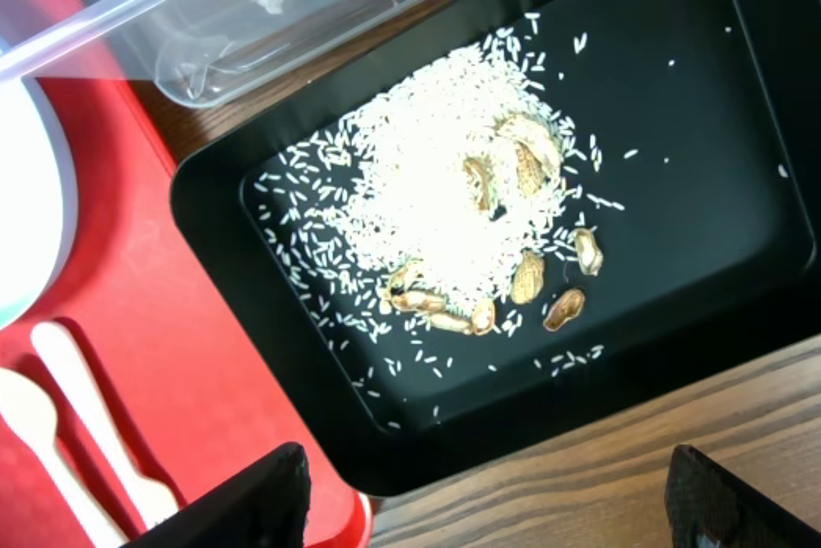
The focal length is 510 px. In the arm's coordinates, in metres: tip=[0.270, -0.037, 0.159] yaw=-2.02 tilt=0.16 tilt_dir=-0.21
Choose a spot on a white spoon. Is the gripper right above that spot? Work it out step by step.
White spoon: pixel (25, 407)
Going straight down, the gripper lands at: (501, 264)
Gap right in the image ≈ -0.273 m
Gap up in the image ≈ -0.088 m
Image right, in the arm's axes = (cos(yaw), sin(yaw)) = (cos(-2.02), sin(-2.02)) = (-0.434, -0.901)
Image up, in the arm's axes = (-sin(yaw), cos(yaw)) = (0.901, -0.434)
Move = gap right × image right + gap up × image up = -0.273 × (-0.434, -0.901) + (-0.088) × (0.901, -0.434) = (0.039, 0.284) m
Target = tip + move = (0.270, -0.037) + (0.039, 0.284) = (0.309, 0.247) m
Distance to move = √(0.039² + 0.284²) = 0.287 m
Lined up (within 0.02 m)? 0.287 ≥ 0.02, so no
